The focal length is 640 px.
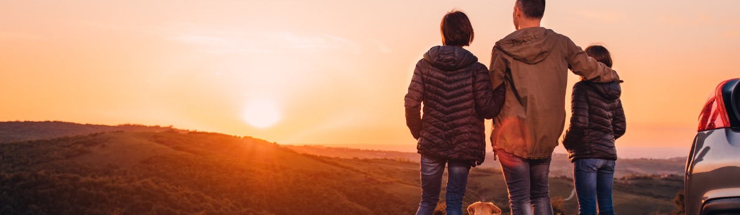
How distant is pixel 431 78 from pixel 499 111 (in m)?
0.59

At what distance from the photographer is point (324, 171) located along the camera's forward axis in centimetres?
5267

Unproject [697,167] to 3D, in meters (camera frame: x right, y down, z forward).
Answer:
(1.89, 0.34, 3.78)

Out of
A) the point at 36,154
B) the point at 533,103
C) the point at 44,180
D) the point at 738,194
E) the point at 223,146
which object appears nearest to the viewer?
the point at 738,194

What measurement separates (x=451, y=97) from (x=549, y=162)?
93 cm

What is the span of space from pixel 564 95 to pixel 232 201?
37.1m

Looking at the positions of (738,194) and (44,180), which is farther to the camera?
(44,180)

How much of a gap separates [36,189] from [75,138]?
62.6 feet

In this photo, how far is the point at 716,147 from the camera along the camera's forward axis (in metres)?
3.67

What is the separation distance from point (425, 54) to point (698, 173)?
2229 millimetres

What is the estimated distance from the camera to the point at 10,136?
198 ft

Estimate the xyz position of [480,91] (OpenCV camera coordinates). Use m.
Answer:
(0.86, -0.12, 5.05)

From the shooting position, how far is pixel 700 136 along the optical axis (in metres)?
3.86

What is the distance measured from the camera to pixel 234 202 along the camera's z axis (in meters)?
40.1

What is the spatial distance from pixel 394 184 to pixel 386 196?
5.77 metres

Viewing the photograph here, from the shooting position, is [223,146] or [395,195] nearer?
[395,195]

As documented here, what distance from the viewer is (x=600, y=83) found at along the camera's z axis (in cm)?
564

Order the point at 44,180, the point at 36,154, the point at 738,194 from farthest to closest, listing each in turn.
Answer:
the point at 36,154
the point at 44,180
the point at 738,194

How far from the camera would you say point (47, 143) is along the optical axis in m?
48.4

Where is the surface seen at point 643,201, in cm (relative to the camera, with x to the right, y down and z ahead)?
(2039, 703, 4896)

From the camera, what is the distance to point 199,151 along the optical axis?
5261cm

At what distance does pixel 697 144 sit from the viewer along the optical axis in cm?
386
